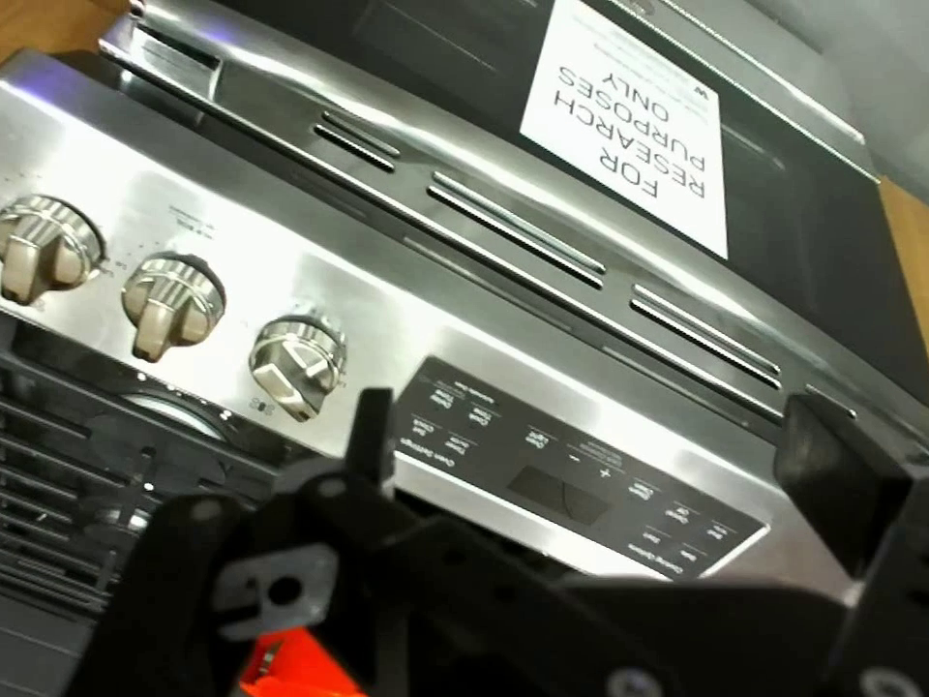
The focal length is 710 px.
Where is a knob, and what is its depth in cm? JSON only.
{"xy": [45, 243], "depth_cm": 34.4}
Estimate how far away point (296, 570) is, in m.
0.112
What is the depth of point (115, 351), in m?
0.423
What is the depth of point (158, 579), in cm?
9.3
